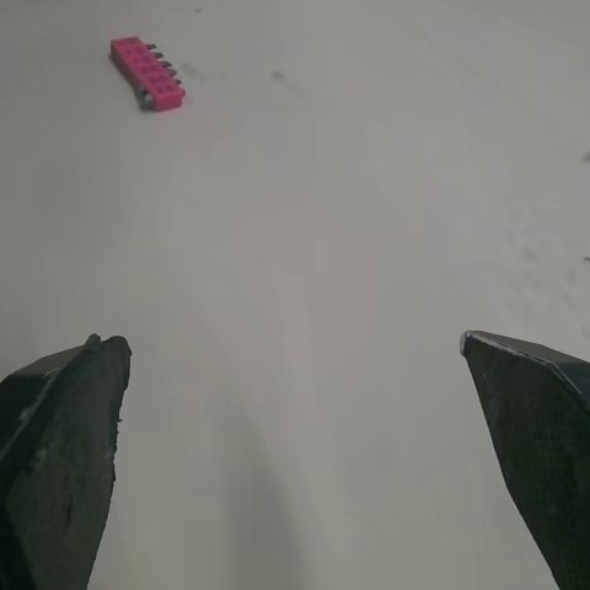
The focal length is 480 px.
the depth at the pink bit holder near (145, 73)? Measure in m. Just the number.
0.234

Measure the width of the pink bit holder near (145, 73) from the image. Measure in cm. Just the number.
2.3

